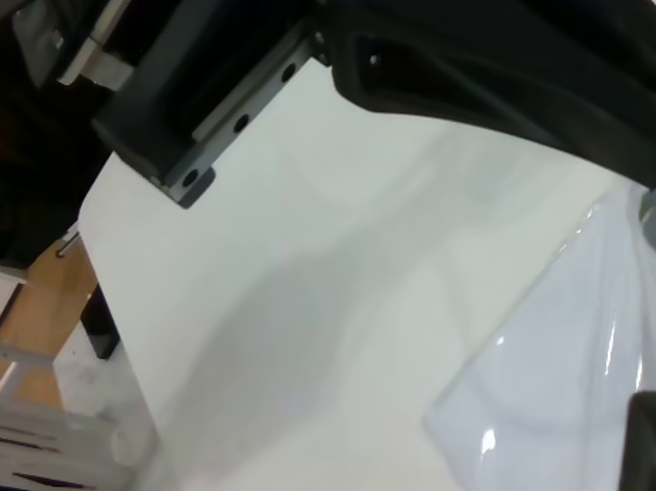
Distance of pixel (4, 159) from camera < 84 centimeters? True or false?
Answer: False.
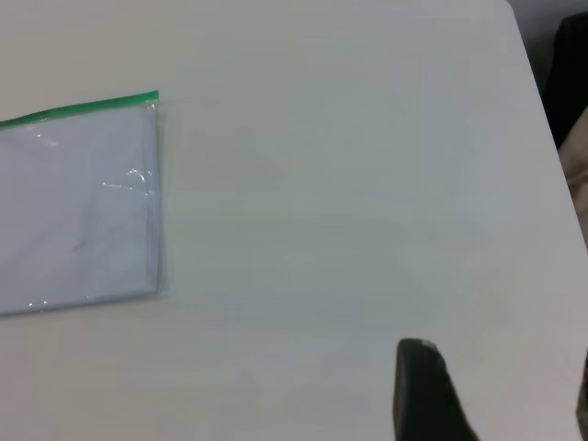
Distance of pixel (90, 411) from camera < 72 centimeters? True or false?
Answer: True.
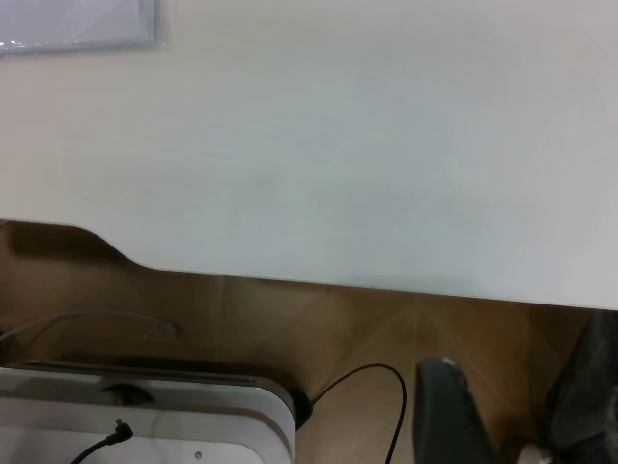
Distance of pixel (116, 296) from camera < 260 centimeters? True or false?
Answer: True.
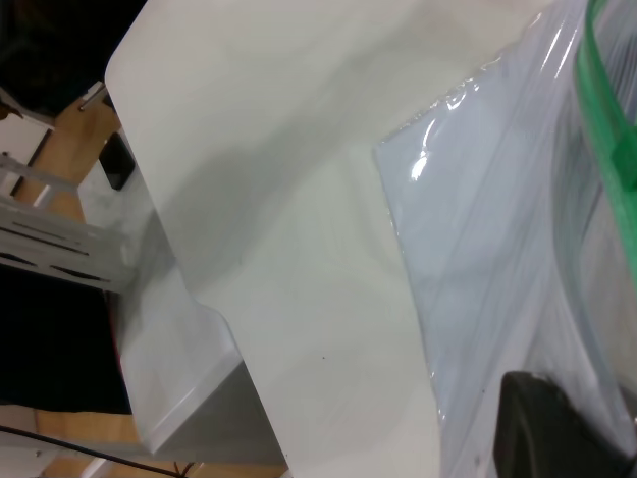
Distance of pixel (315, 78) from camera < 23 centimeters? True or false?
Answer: False.
